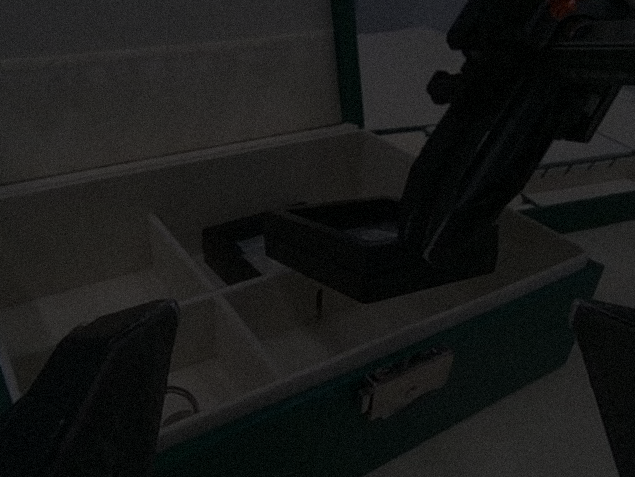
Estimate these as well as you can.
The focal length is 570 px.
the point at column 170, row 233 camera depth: 279mm
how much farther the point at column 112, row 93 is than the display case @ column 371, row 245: 105mm
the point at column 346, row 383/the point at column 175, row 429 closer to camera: the point at column 175, row 429
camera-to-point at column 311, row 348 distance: 259mm
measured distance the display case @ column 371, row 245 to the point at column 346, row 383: 44mm
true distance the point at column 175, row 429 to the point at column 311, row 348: 117mm
